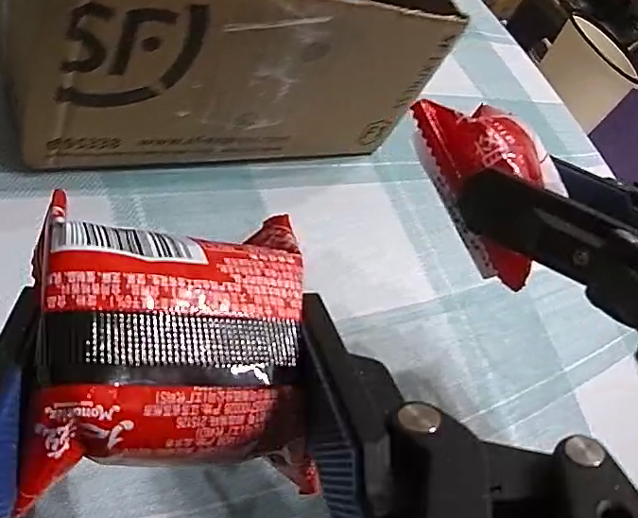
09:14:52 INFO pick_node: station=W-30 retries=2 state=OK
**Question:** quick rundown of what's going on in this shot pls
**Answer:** A gripper's black jaws are on either side of a red wrapped packet with a barcode. Another black gripper or arm part is at the right, next to a second red packet. A cardboard box sits behind them on a checked tablecloth.

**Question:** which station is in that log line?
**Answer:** The station is W-30.

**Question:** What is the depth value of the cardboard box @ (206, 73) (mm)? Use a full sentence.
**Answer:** The depth of the cardboard box @ (206, 73) is 247 mm.

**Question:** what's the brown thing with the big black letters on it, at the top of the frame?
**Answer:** It's a cardboard box with SF printed on the side.

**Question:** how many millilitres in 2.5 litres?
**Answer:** 2500 mL

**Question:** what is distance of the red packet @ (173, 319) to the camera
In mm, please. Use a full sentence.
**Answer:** The distance between the lens and the red packet @ (173, 319) is 96 mm.

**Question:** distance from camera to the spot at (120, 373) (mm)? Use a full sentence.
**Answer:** The photo places the spot at (120, 373) at a depth of 89 mm.

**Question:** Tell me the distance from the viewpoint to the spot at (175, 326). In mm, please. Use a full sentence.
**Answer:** The depth at the spot at (175, 326) is 96 mm.

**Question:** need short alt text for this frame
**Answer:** Gripper jaws around a red snack-style packet

